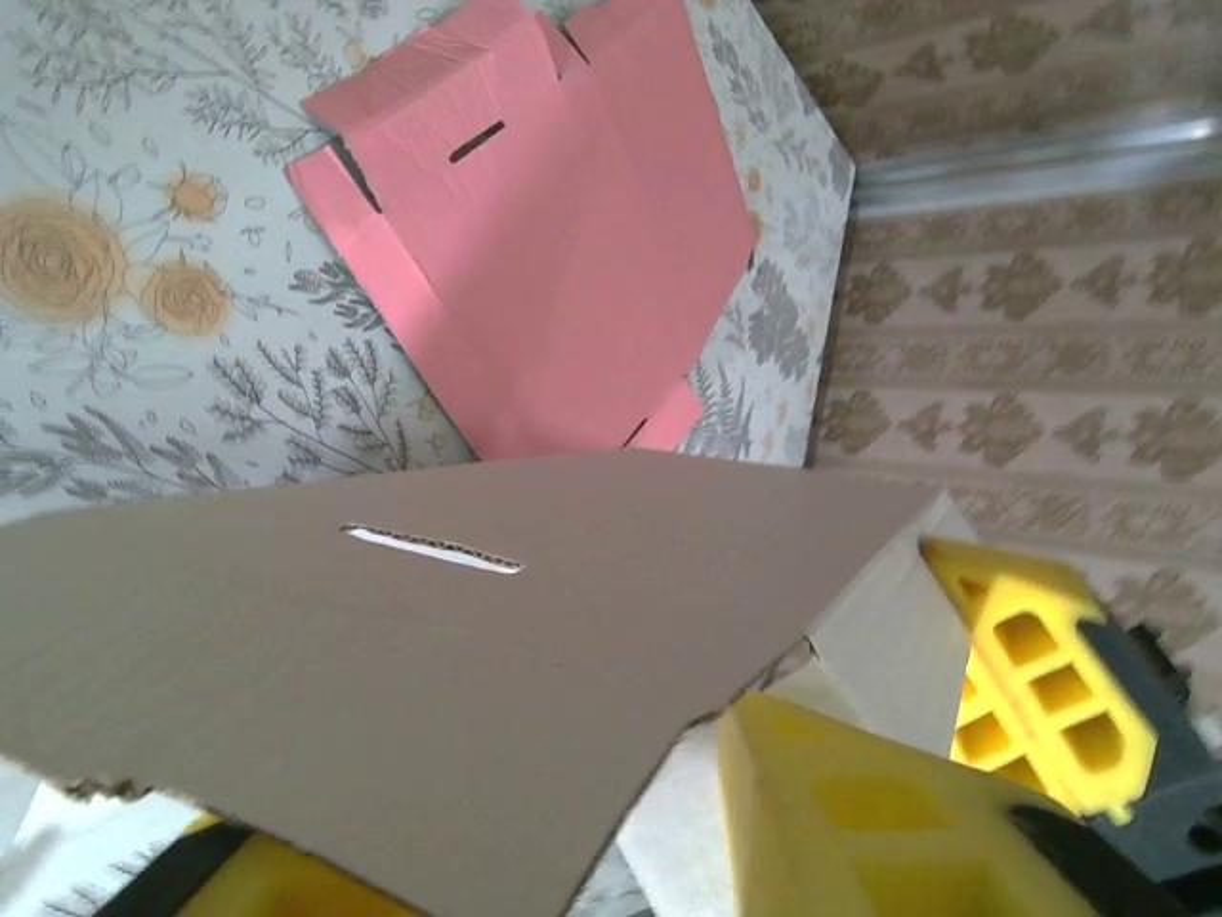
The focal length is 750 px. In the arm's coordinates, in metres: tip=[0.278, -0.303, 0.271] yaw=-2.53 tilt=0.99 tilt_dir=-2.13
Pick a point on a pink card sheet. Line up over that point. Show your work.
Pink card sheet: pixel (556, 230)
Going straight down, the gripper lands at: (5, 519)
Offset right in the picture ≈ 0.241 m
Offset up in the picture ≈ 0.118 m
Picture right, in the arm's axes = (cos(yaw), sin(yaw)) = (cos(-2.53), sin(-2.53)) = (-0.819, -0.574)
Picture up, in the arm's axes = (-sin(yaw), cos(yaw)) = (0.574, -0.819)
Move = offset right * picture right + offset up * picture up = 0.241 * (-0.819, -0.574) + 0.118 * (0.574, -0.819) = (-0.130, -0.235) m
Goal = tip + move = (0.278, -0.303) + (-0.130, -0.235) = (0.148, -0.538) m
Distance to move = sqrt((-0.130)^2 + (-0.235)^2) = 0.269 m
Lined up already (within 0.02 m)? 0.269 >= 0.02, so no
